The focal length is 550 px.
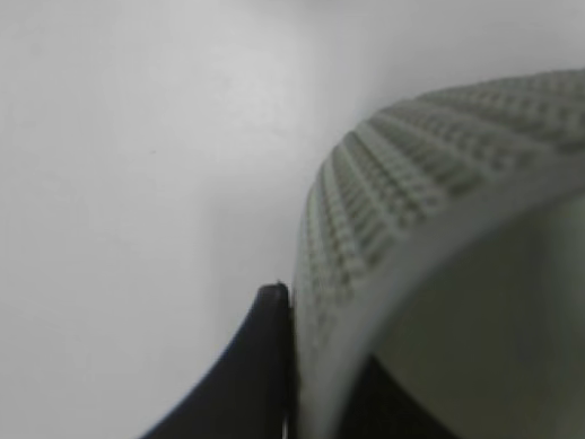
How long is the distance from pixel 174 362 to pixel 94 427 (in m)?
0.04

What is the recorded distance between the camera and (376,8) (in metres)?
0.18

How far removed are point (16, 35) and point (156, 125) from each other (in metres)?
0.06

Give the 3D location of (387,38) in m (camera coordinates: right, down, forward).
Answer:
(0.032, -0.060, 0.180)

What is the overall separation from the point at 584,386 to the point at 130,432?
0.17 metres

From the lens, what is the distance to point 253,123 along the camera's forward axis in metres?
0.19

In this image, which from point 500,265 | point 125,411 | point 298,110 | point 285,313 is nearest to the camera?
point 285,313

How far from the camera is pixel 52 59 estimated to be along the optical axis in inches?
7.70

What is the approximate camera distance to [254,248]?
203 mm

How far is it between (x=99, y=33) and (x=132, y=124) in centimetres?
3.4

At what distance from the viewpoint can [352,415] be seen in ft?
0.24

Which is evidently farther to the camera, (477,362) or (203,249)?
(203,249)

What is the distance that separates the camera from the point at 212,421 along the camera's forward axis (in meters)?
0.07

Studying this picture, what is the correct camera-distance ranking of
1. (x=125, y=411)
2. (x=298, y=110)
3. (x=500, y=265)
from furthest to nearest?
(x=125, y=411)
(x=298, y=110)
(x=500, y=265)

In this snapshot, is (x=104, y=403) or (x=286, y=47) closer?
(x=286, y=47)

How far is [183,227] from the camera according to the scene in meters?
0.20

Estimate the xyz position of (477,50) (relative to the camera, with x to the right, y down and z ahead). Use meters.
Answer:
(0.060, -0.055, 0.178)

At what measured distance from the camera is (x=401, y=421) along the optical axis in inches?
2.88

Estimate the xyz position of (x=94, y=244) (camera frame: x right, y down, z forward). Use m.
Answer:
(-0.075, 0.009, 0.211)

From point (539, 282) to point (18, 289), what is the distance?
0.19m

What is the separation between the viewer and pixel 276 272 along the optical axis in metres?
0.20

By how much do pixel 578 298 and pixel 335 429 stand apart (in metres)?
0.13

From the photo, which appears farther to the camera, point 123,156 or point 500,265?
point 123,156
